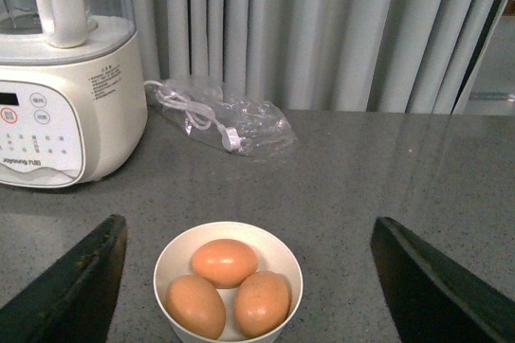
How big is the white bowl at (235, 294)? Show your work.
Actual size ~ 11.6 cm
Opposite edges: (177, 237), (277, 336)
Size in the image = sqrt((277 - 177)**2 + (336 - 237)**2) = 141 px
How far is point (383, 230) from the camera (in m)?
0.094
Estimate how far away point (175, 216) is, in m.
0.428
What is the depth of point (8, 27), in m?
0.418
